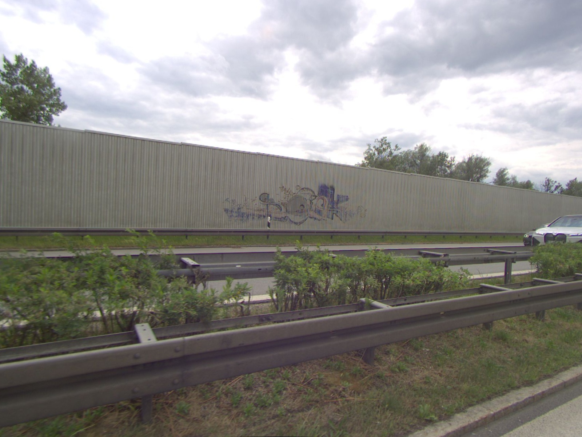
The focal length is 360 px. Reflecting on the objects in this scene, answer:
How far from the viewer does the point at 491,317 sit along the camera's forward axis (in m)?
3.92

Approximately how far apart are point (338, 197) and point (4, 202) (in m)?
16.4

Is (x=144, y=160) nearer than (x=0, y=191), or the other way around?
(x=0, y=191)

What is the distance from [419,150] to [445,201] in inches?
2051

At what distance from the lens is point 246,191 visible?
60.9 ft

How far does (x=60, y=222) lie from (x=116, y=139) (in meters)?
4.01

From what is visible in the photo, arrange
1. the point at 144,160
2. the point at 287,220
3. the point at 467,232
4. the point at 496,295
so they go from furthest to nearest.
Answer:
the point at 467,232 > the point at 287,220 > the point at 144,160 > the point at 496,295

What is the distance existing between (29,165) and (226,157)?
324 inches

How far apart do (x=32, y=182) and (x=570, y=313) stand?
16556 mm

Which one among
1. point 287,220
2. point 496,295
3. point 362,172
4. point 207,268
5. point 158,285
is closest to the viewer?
point 158,285

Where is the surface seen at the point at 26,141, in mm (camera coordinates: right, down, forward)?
(-10182, -2832, 13389)

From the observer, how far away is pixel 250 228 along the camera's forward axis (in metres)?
16.6

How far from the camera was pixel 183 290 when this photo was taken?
2553 millimetres

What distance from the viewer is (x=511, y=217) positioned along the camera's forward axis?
1324 inches

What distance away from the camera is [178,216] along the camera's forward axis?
657 inches

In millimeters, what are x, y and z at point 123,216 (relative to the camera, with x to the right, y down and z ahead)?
(-7345, -73, 15378)

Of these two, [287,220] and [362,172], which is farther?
[362,172]

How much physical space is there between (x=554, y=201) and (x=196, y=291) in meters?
45.8

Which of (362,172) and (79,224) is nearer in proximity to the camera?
(79,224)

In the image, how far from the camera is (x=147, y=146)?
1582 centimetres

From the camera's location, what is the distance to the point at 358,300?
3.39 m

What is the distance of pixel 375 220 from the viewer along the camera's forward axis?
2381 centimetres

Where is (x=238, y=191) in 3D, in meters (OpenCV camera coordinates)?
(-2.72, -1.36, 18.30)
